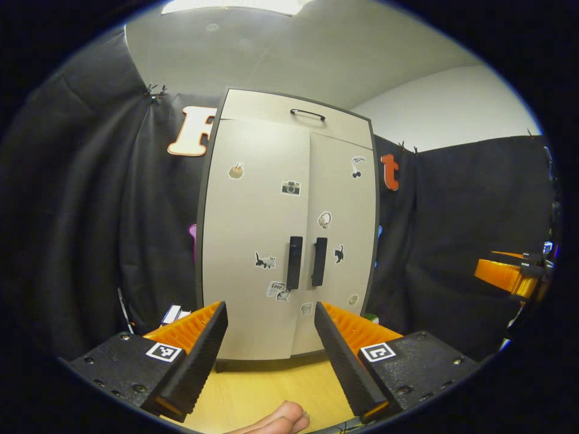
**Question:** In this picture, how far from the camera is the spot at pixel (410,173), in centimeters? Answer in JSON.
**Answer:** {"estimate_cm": 91.1}

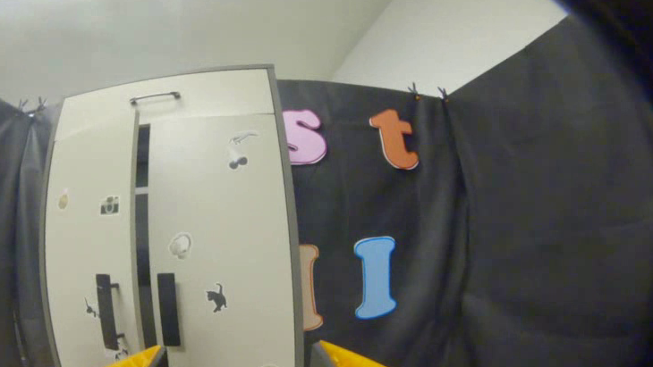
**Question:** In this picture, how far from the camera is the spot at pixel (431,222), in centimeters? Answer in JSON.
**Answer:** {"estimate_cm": 105.7}

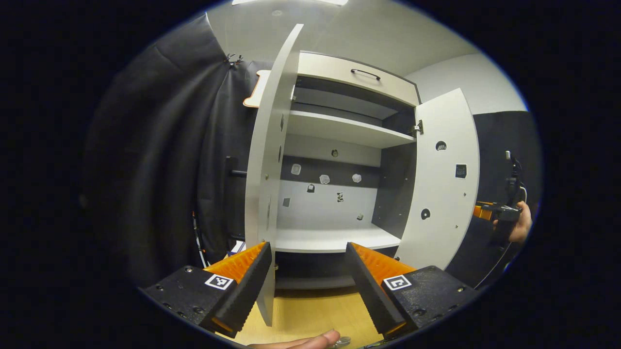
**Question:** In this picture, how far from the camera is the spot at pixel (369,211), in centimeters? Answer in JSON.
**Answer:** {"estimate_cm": 71.9}

